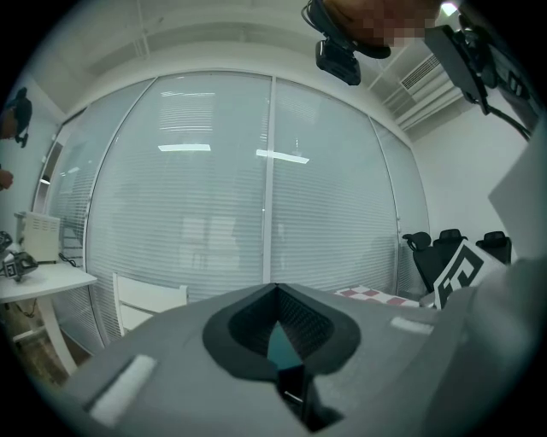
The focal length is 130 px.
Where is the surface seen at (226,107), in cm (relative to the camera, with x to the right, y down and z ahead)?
(-29.3, -67.1, 59.7)

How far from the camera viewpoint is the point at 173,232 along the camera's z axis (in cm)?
45.3

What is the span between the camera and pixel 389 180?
860 millimetres

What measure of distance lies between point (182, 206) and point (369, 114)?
1.878 m

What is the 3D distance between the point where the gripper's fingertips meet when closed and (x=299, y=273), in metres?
0.515

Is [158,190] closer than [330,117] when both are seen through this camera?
Yes

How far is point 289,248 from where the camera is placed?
576mm

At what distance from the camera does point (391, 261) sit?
746mm

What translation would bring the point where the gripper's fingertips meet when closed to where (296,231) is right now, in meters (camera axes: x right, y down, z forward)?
(0.089, 0.006, 0.486)

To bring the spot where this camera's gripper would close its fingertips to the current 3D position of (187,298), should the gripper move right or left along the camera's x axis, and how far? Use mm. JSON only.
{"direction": "left", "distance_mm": 300}

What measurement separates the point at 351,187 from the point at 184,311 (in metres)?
0.886

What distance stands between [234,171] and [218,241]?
31.7cm

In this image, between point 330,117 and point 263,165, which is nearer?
point 263,165

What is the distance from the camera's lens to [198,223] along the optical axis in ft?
1.602

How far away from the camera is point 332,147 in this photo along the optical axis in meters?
0.737

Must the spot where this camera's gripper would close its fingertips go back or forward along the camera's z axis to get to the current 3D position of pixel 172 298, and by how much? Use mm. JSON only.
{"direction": "forward", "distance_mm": 209}

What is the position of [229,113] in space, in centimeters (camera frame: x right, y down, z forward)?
(-26.3, -60.6, 59.6)

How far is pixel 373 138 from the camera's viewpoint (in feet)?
2.976

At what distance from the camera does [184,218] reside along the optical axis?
18.68 inches

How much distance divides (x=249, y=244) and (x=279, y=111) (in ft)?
2.711

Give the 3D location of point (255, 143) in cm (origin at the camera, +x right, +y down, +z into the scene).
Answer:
(-10.4, -39.0, 60.5)

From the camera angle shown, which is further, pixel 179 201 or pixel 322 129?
pixel 322 129

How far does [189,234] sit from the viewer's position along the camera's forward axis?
0.471 m

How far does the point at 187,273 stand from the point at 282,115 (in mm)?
993

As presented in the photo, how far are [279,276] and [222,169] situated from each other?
1.807 ft

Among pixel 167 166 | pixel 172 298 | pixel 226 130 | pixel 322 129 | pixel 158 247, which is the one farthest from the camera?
pixel 322 129

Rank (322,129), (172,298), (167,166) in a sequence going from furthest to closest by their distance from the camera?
(322,129) → (167,166) → (172,298)
